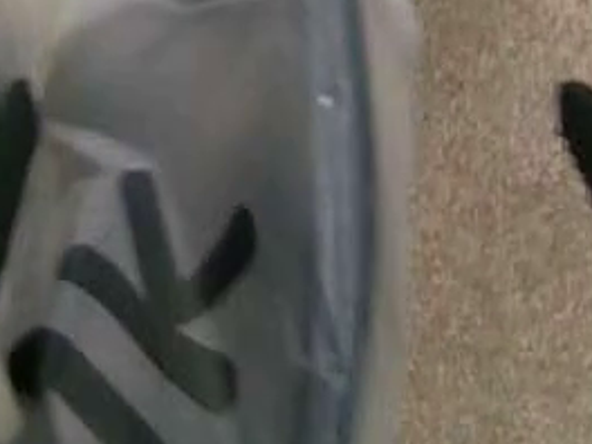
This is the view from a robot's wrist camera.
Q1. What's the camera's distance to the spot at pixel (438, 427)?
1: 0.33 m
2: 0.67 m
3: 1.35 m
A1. 1

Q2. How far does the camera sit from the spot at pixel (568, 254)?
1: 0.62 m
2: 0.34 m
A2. 2

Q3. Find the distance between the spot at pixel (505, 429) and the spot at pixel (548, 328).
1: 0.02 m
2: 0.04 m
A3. 2

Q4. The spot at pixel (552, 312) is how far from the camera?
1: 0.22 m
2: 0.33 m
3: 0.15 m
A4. 2

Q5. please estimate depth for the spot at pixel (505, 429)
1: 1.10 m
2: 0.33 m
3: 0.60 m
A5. 2

